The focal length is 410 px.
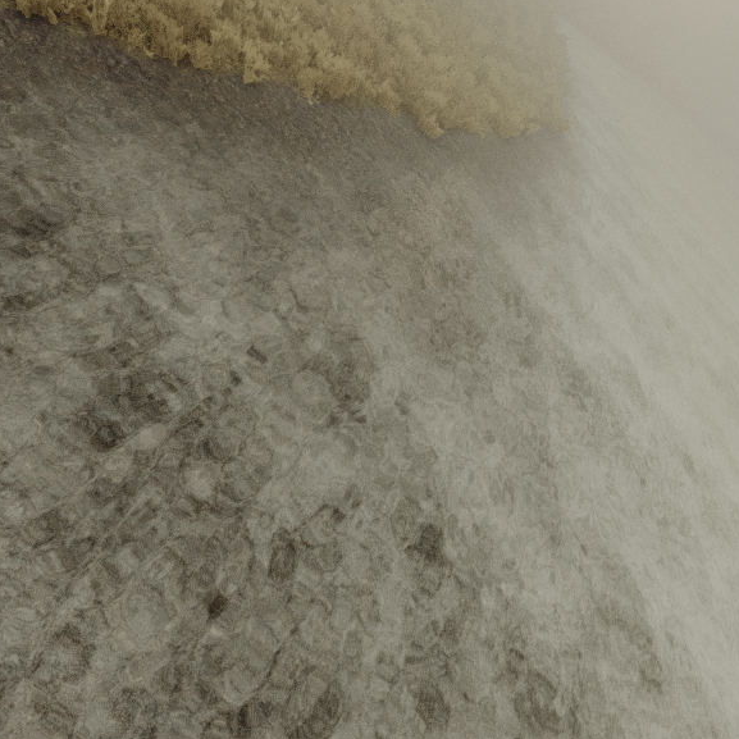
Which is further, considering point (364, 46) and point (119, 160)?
point (364, 46)

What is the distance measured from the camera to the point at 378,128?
26.2 ft

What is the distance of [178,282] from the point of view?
4341 millimetres

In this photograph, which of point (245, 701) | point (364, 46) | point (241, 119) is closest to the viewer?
point (245, 701)

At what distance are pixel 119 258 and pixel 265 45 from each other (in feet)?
16.6

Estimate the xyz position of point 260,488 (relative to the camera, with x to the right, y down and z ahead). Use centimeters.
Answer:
(-103, 112, 390)

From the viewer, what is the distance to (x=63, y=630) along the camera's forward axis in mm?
2829

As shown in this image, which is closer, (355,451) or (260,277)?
(355,451)

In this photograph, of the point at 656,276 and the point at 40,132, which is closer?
the point at 40,132

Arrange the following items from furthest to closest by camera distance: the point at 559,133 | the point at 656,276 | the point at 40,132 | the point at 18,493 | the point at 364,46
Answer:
the point at 559,133 → the point at 656,276 → the point at 364,46 → the point at 40,132 → the point at 18,493

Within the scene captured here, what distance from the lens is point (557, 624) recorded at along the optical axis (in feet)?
16.6

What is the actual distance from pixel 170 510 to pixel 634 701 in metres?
5.88

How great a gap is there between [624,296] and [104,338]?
12.0 m

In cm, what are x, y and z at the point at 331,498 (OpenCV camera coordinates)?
(-40, 131, 422)

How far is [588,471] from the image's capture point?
6.71m

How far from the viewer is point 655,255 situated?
14.6 meters

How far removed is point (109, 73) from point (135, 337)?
3788 mm

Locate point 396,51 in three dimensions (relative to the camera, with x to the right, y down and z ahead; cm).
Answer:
(64, -769, 961)

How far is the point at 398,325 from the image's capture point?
584cm

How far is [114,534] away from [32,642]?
0.73 m

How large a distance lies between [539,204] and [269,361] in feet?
31.0

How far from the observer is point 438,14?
1263 cm

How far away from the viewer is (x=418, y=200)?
7.60 meters
